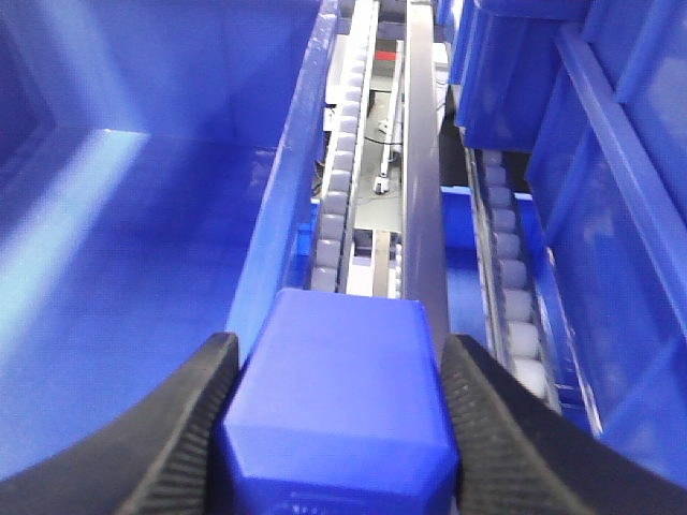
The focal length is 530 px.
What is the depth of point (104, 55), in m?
0.535
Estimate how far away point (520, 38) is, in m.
0.505
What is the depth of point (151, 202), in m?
0.523
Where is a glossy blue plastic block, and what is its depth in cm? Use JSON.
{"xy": [337, 426], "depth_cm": 8.4}
